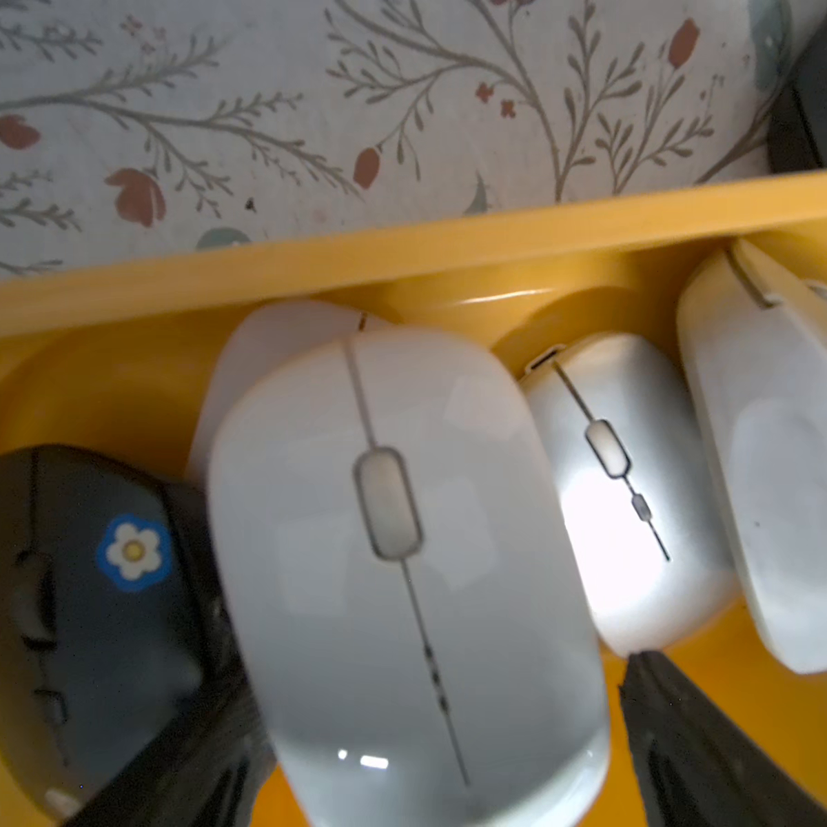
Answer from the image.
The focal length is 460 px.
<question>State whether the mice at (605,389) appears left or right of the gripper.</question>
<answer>right</answer>
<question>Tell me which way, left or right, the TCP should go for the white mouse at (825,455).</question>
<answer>right</answer>
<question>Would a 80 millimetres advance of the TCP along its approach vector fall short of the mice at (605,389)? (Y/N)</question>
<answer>N</answer>
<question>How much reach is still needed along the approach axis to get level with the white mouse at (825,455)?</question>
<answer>0.012 metres</answer>
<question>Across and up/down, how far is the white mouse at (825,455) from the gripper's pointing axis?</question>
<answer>right 0.072 metres and up 0.042 metres</answer>
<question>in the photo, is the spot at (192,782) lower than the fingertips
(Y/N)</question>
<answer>Y</answer>
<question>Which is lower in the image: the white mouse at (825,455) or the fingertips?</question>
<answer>the fingertips</answer>
